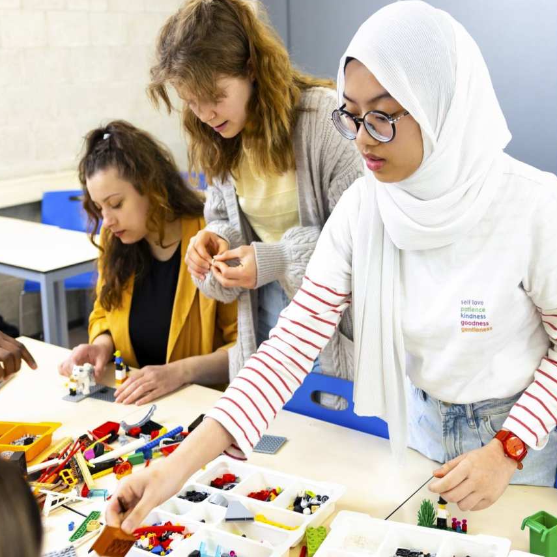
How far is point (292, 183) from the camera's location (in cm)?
194

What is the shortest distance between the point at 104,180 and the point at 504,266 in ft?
4.24

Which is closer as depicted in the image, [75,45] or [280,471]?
[280,471]

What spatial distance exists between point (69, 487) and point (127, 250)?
93 cm

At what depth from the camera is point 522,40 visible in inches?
178

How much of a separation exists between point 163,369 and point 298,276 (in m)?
0.41

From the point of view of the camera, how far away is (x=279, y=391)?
4.50 feet

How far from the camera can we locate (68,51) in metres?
4.47

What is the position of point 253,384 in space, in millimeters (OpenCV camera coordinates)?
(-42, 182, 1355)

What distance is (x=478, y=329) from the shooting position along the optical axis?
1283 mm

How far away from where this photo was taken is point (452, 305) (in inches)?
50.9

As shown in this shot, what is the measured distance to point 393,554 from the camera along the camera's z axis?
1.19 metres

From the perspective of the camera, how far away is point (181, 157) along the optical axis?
18.0 ft

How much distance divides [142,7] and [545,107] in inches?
99.4

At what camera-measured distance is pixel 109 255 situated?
2288 mm

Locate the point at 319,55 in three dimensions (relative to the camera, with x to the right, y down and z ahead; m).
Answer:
(0.28, -1.54, 5.43)

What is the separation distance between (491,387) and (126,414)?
882mm

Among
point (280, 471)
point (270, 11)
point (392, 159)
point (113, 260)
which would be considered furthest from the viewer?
point (270, 11)

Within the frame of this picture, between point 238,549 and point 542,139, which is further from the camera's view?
point 542,139

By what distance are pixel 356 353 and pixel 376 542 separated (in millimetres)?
336

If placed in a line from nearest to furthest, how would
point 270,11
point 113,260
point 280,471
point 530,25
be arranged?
point 280,471 < point 113,260 < point 530,25 < point 270,11

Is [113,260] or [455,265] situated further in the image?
[113,260]

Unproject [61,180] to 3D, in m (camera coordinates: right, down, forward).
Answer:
(-1.24, -0.56, 4.52)
